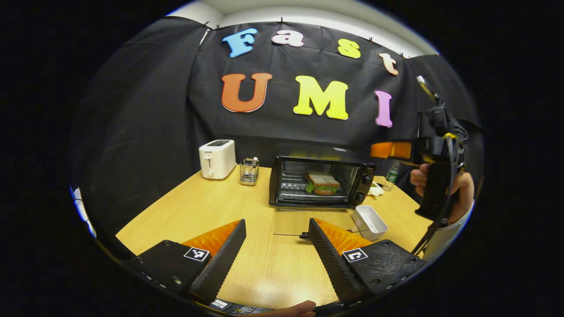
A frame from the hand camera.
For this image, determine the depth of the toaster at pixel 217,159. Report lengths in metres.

about 0.534 meters

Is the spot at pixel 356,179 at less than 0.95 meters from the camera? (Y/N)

Y

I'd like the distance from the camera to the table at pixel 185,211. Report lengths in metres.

about 0.337 meters

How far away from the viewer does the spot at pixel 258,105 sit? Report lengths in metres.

about 0.745 meters

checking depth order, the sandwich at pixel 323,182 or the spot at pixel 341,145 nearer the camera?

the sandwich at pixel 323,182

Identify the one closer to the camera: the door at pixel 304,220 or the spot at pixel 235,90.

the door at pixel 304,220

